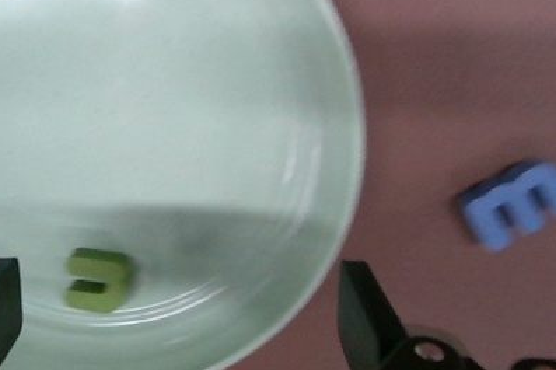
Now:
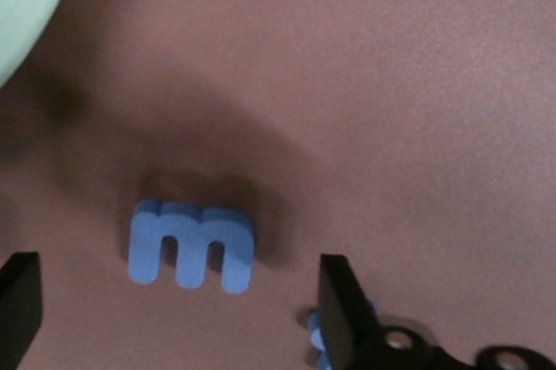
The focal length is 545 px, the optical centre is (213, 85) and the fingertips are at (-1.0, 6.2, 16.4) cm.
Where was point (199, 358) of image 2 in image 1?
out of view
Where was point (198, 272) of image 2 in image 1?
[535, 216]
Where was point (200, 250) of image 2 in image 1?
[526, 199]
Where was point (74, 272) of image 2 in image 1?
[446, 274]
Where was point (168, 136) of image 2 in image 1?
[448, 144]
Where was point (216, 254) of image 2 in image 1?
[539, 195]
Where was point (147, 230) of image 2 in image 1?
[479, 212]
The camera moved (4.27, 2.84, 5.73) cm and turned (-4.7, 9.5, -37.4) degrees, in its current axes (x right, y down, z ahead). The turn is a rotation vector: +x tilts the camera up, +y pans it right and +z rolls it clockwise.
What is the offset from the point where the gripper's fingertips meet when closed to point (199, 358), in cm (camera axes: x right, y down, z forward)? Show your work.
In image 1: out of view, so can't triangulate
Estimated depth ≈ 17.6 cm
Right of the camera = (x - centre x) × depth / focal length = (199 - 213) × 17.6 / 545 = -0.5 cm
Down from the camera = (y - centre y) × depth / focal length = (358 - 85) × 17.6 / 545 = 8.8 cm
Offset = (right, down, depth) - fingertips = (-0.5, 8.8, 17.6) - (-1.0, 6.2, 16.4) = (0.5, 2.6, 1.2) cm
Is that point where the fingertips would close? no
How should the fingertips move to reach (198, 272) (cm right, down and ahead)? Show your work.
In image 1: (535, 216)
Lens distortion: small
With the camera's turn undone = (535, 216) rotated by (4.7, -9.5, 37.4) degrees = (306, 292)
Disparity in x = 306 - 198 = 108 px
Pixels from centre = 306 - 213 = 93 px
Depth = (focal length × move right - pixels from centre × move ahead) / disparity = (545 × 4.27 - 93 × 5.73) / 108 = (2327.15 - 532.89) / 108 = 1794.26 / 108 = 16.6 cm
Right of the camera = (x - centre x) × depth / focal length = (198 - 213) × 16.6 / 545 = -0.5 cm
Down from the camera = (y - centre y) × depth / focal length = (272 - 85) × 16.6 / 545 = 5.7 cm
Offset = (right, down, depth) - fingertips = (-0.5, 5.7, 16.6) - (-1.0, 6.2, 16.4) = (0.5, -0.5, 0.2) cm
Is that point where the fingertips would close? yes
